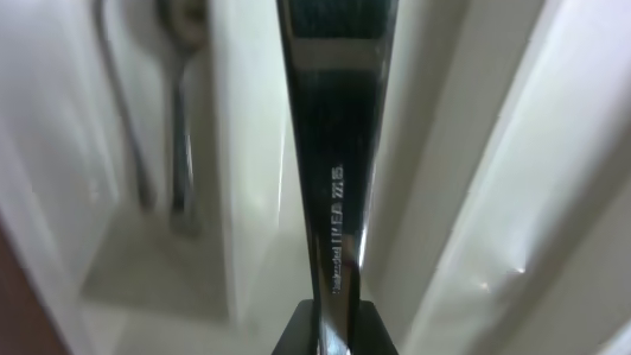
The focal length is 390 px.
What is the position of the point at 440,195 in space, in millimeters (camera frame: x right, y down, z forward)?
(62, 9, 186)

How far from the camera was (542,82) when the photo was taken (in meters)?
0.17

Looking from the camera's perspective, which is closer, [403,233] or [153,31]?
[153,31]

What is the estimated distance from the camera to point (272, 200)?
22.9 cm

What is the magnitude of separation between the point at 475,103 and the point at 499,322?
0.588 feet

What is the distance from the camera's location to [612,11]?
14.8 cm

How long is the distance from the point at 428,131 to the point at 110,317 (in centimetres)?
25.4

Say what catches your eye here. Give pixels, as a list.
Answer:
- fork [335, 143]

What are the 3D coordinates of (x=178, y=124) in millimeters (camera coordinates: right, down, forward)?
(-73, -29, 208)

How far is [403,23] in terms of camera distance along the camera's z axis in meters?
0.16

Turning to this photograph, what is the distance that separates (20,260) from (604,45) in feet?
1.31

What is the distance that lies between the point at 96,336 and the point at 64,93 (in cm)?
17.3

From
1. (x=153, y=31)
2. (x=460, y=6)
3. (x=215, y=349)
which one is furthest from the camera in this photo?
(x=215, y=349)

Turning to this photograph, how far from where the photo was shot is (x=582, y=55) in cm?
15.9

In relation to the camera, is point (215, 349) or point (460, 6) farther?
point (215, 349)

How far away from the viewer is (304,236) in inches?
9.70

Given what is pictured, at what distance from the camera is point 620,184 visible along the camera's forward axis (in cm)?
18.7

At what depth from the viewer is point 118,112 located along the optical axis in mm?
212
